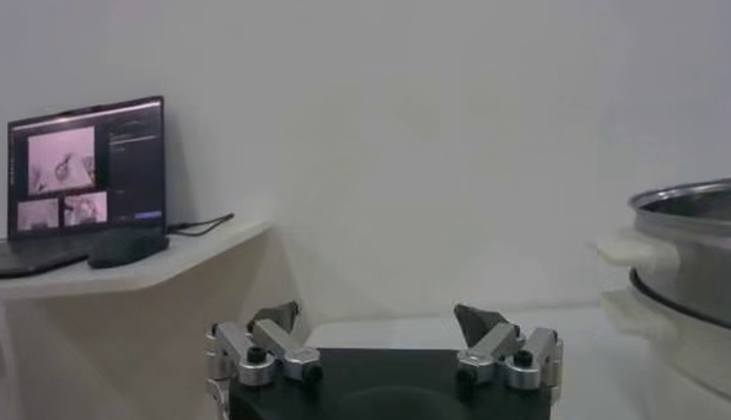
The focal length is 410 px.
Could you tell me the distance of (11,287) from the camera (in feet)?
1.49

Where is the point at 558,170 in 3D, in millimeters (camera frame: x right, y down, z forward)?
(316, -65, 662)

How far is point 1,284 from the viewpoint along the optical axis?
18.46 inches

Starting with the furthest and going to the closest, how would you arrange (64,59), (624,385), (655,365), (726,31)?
(64,59) → (726,31) → (624,385) → (655,365)

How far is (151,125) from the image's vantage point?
74.8 centimetres

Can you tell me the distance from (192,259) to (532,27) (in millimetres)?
618

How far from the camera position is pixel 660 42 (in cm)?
61.8

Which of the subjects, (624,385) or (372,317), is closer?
(624,385)

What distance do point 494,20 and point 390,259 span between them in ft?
1.43

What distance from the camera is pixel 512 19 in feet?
2.13

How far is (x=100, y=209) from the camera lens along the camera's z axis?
75.6 cm

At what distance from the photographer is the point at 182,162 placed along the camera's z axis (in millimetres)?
778

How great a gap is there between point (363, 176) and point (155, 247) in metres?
0.35

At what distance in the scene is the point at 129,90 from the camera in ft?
2.57

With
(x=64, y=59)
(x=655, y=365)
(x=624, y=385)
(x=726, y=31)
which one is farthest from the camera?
(x=64, y=59)

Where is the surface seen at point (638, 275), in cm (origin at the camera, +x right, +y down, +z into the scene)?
(24.9, 6.0, 36.7)

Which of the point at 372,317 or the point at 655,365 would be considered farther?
the point at 372,317

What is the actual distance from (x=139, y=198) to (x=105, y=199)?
0.248ft

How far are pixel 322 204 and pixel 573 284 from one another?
0.45 metres

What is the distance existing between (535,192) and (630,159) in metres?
0.15

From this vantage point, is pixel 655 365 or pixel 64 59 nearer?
pixel 655 365

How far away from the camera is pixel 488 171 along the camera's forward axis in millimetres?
681

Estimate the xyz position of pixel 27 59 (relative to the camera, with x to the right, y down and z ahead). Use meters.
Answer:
(-0.691, -0.307, 0.815)
